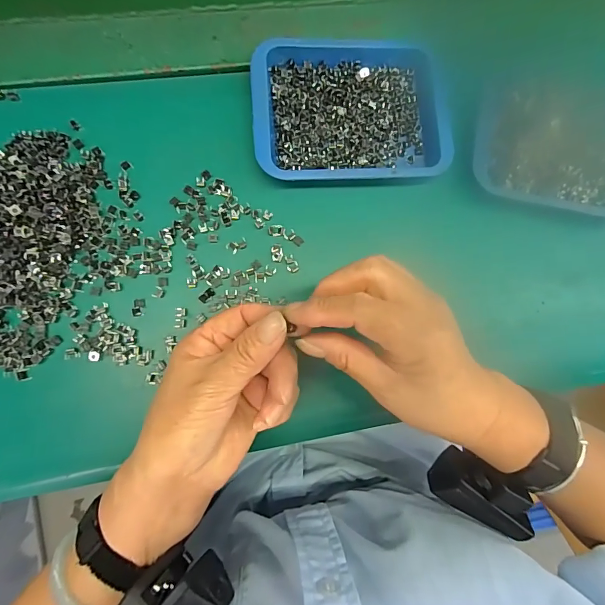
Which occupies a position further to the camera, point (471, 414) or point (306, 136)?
point (306, 136)

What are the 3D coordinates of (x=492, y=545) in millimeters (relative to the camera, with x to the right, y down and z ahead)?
(113, 143, 236)

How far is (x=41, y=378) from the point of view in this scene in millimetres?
298

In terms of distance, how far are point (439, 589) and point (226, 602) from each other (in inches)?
4.52

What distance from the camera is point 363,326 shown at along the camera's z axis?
20.1 cm

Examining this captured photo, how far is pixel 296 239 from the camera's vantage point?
0.312 metres

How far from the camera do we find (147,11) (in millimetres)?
331

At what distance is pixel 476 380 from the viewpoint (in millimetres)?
226

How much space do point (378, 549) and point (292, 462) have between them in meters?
0.149

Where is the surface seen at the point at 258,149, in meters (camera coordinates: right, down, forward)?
(-0.033, -0.117, 0.295)

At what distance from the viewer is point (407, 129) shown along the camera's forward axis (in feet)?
1.057

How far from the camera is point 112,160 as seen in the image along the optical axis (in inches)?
12.22

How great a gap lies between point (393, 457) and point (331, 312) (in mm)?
253

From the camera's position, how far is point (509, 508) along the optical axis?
25.5cm

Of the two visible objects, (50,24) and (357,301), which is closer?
(357,301)

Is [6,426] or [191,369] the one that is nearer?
[191,369]

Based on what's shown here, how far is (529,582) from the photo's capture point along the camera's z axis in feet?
0.697

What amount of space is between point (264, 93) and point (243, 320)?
0.184 m

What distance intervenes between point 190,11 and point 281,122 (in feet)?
0.418

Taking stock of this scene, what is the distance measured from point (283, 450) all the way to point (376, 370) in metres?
0.230

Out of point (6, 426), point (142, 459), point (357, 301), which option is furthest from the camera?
point (6, 426)

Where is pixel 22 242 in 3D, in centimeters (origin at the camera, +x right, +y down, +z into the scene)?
(-19.9, -4.4, 28.9)

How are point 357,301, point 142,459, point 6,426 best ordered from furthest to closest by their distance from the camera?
point 6,426
point 142,459
point 357,301
